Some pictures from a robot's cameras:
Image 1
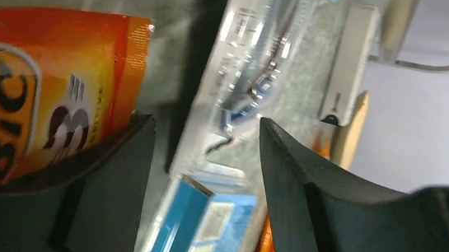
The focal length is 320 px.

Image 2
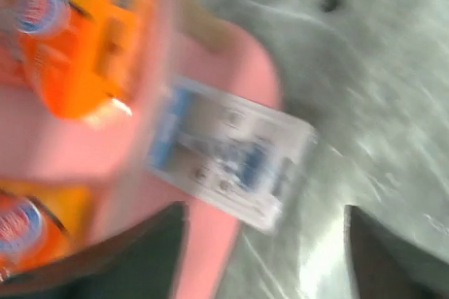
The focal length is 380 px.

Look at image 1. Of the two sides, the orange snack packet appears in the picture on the left.
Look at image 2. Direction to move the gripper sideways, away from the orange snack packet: right.
